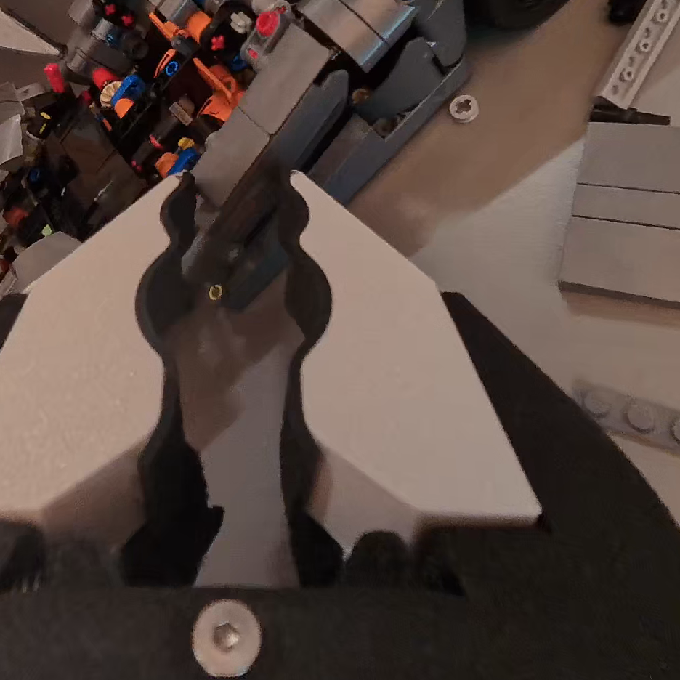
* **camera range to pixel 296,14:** 13.0 cm
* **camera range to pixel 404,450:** 7.6 cm
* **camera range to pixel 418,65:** 14.8 cm
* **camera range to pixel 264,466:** 18.2 cm
